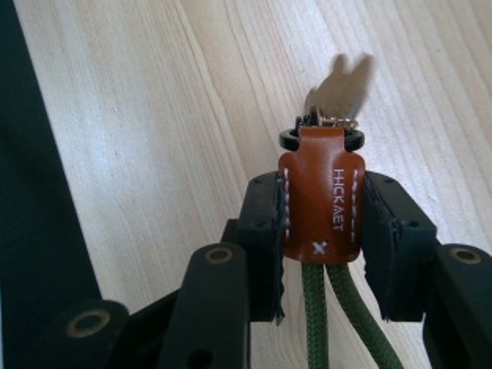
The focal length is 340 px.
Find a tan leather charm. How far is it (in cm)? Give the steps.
Pixel: (321, 170)
Edges: (321, 127), (321, 263)
Size in the image = 263 - 127 = 136 px
Actual size ~ 3.4 cm
Depth = focal length * actual size / size in the image = 340 * 3.4 / 136 = 8.5 cm
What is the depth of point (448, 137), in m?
0.172
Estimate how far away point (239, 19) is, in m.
0.180
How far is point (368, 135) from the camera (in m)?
0.173
